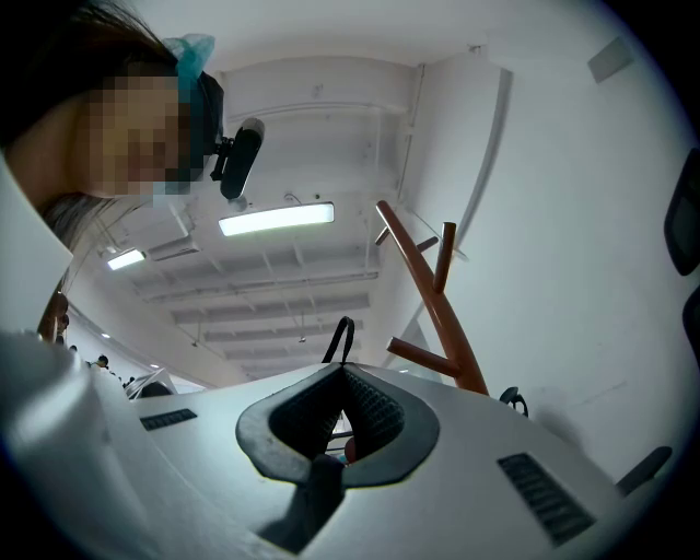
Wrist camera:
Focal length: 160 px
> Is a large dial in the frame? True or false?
false
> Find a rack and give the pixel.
(432,301)
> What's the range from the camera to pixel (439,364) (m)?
0.15 m
